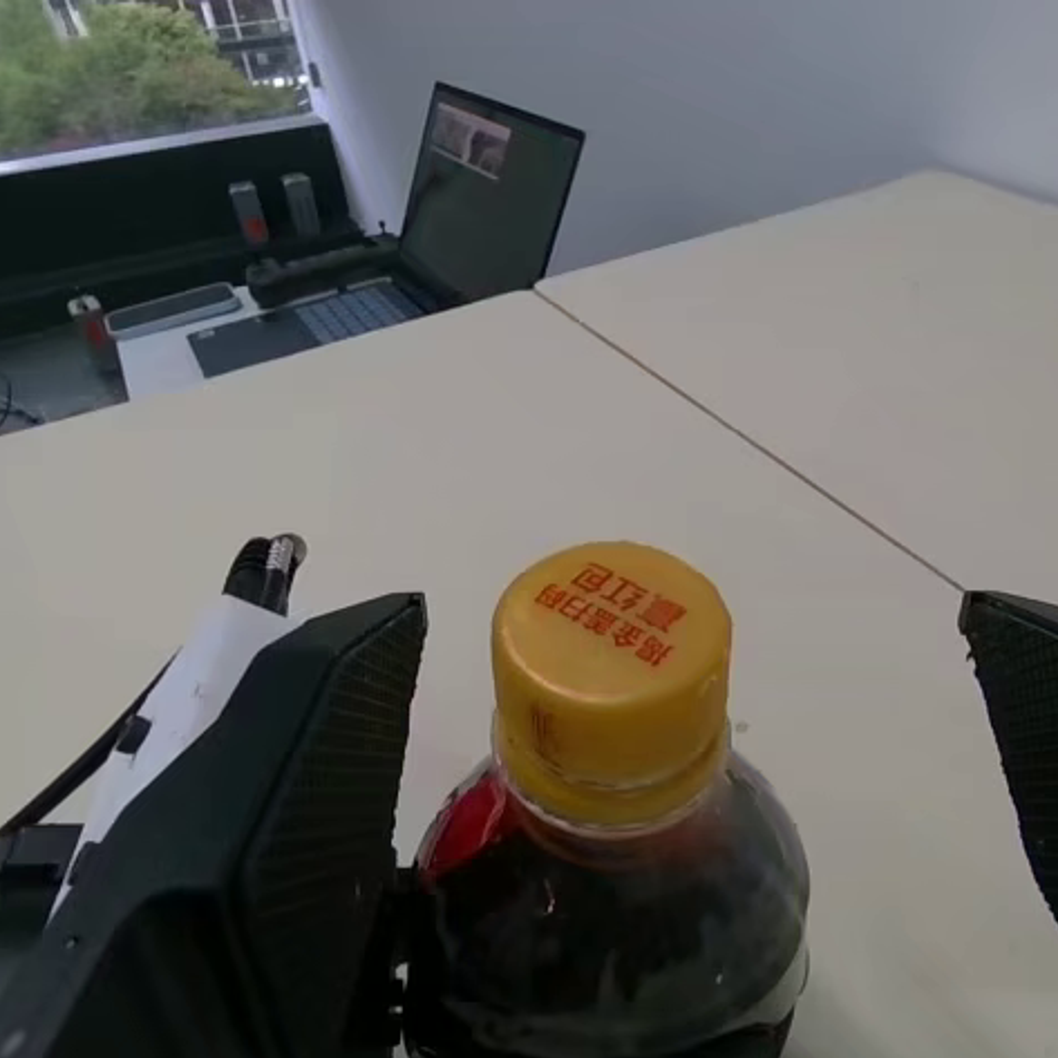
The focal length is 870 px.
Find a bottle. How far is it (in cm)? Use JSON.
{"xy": [611, 873], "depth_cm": 10.8}
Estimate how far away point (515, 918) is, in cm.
11.3
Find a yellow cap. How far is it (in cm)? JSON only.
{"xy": [611, 631], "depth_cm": 9.3}
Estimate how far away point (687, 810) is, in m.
0.106
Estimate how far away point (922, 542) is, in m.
0.358
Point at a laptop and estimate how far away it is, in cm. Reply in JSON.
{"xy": [493, 177], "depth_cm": 85.1}
